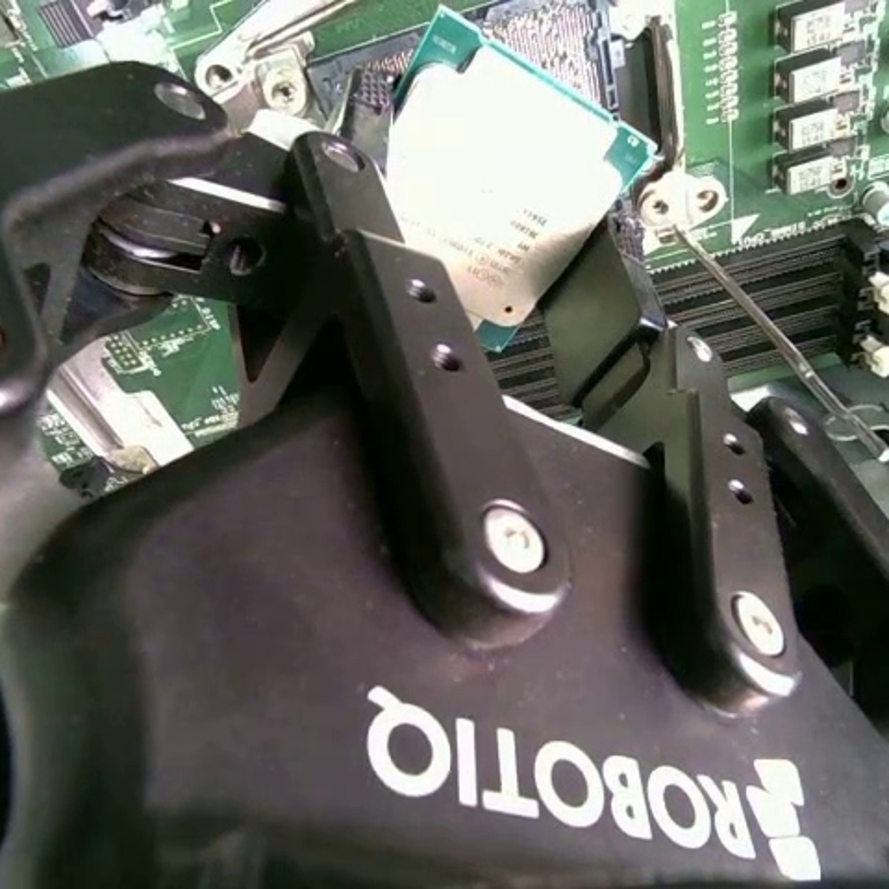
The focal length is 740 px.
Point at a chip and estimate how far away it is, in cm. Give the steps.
Location: (491, 176)
Edge pixels: (395, 101), (576, 250)
Size in the image = sqrt((576 - 395)**2 + (250 - 101)**2) = 234 px
True size ~ 4.7 cm
Depth = focal length * true size / size in the image = 740 * 4.7 / 234 = 14.9 cm
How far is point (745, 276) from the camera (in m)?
0.185
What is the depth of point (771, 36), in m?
0.148
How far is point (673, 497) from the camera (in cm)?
9.5
